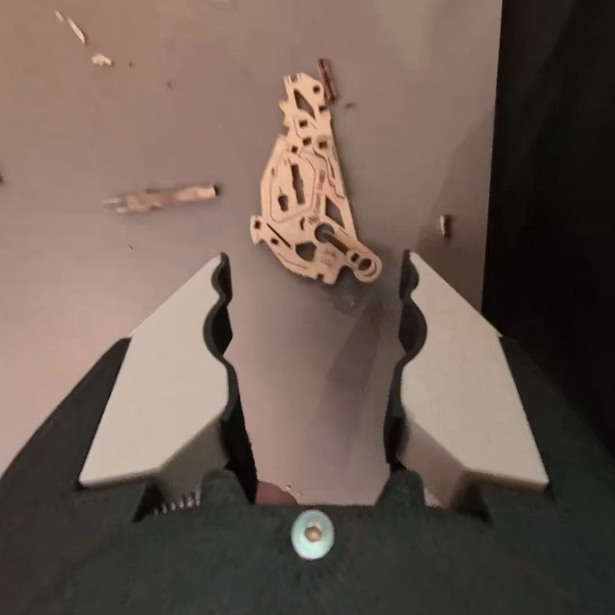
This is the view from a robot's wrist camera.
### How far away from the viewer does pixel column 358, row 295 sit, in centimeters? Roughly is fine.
17 cm.

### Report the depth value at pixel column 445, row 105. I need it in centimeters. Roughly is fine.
15 cm.

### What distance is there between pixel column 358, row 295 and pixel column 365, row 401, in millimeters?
54 mm.

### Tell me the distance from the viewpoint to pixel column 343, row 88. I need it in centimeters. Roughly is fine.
16 cm.

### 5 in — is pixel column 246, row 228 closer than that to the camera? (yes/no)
No.

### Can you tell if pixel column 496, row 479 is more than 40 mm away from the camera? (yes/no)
Yes.

